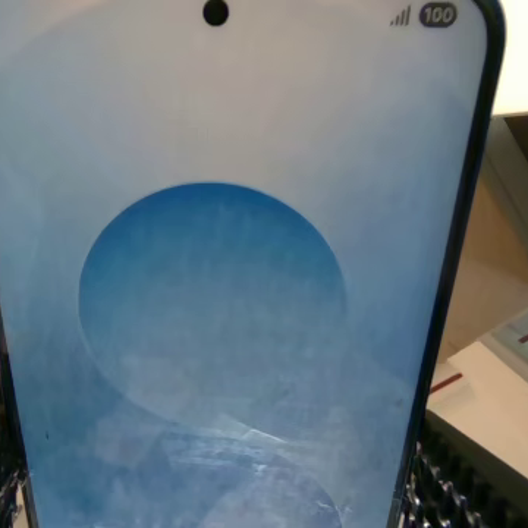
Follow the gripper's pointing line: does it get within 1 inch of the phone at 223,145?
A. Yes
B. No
B
